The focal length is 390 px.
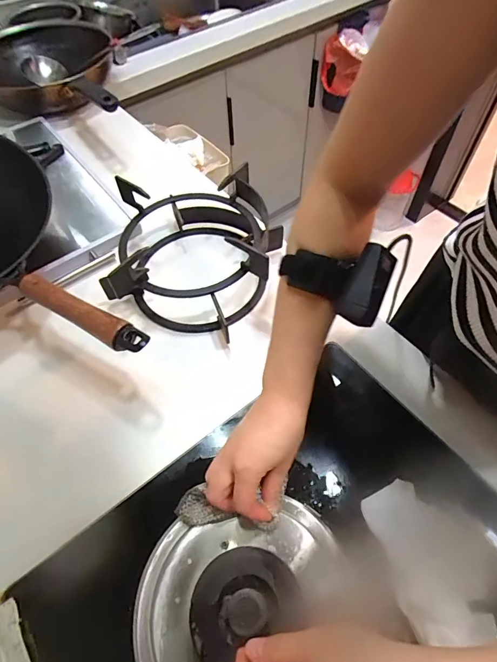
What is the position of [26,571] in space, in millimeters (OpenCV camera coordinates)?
(-216, 234, 379)

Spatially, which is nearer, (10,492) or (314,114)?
(10,492)

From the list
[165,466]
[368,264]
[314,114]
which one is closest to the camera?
[368,264]

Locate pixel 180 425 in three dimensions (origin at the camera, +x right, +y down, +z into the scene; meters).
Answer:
(-0.079, 0.110, 0.455)

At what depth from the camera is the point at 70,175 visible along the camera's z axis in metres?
0.698

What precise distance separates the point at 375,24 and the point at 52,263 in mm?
1294

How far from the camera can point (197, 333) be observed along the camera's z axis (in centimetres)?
52.9

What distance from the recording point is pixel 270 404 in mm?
369

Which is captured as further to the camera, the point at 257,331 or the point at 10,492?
the point at 257,331

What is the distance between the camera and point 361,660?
0.750ft

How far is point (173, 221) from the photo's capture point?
668 mm

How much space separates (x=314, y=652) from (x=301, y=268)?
28.2cm

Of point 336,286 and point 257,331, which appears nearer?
point 336,286

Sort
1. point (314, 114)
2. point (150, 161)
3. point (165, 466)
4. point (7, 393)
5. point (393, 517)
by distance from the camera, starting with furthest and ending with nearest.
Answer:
1. point (314, 114)
2. point (150, 161)
3. point (7, 393)
4. point (165, 466)
5. point (393, 517)

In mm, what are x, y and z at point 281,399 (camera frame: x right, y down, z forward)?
(31, 64, 365)

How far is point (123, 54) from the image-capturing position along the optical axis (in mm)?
968

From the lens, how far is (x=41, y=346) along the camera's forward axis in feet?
1.728

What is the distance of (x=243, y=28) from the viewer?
1140 mm

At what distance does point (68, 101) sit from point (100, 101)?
0.747ft

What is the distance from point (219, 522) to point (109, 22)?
1.276 metres

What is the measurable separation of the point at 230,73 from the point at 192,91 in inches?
5.36

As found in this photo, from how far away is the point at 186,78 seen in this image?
1.084 m

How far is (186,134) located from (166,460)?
0.860 metres
